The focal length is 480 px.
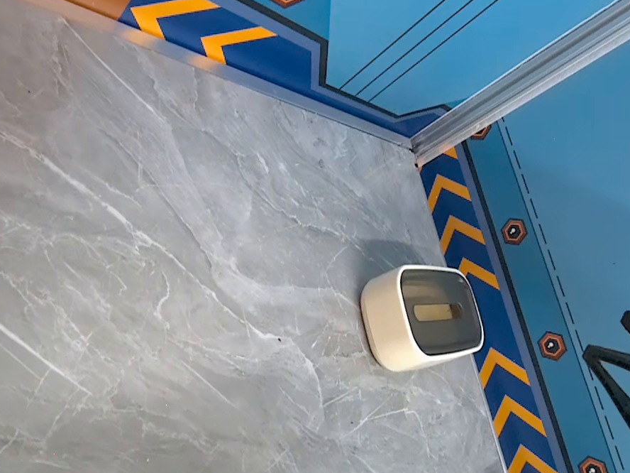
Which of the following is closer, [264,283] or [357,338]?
[264,283]

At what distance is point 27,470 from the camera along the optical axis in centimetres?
31.5

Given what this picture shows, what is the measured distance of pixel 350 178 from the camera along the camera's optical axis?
716mm

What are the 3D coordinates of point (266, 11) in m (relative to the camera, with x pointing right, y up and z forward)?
(-0.053, 0.237, 0.583)

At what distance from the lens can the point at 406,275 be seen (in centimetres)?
60.0

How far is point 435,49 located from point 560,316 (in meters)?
0.44

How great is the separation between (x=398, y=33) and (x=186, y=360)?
0.49 m

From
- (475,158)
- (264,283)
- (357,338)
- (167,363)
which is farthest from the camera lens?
(475,158)

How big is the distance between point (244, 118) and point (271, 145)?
4.4 cm

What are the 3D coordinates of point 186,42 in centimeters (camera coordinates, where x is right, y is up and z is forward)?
(-14.8, 20.7, 59.7)

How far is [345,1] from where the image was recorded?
23.64 inches

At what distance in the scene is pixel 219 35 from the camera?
598 mm

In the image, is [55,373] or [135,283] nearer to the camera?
[55,373]

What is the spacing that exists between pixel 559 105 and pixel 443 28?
256 millimetres

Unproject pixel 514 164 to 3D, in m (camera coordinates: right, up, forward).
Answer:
(0.352, 0.116, 0.833)

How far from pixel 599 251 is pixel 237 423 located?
611 mm

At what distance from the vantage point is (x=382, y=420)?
0.56m

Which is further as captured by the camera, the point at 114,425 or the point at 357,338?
the point at 357,338

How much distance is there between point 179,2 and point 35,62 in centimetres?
16.8

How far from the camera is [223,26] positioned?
0.59 m

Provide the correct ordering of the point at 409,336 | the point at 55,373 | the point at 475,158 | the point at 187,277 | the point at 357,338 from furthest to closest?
the point at 475,158, the point at 357,338, the point at 409,336, the point at 187,277, the point at 55,373

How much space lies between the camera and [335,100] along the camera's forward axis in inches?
30.64

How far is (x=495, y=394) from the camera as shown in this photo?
82.5 centimetres
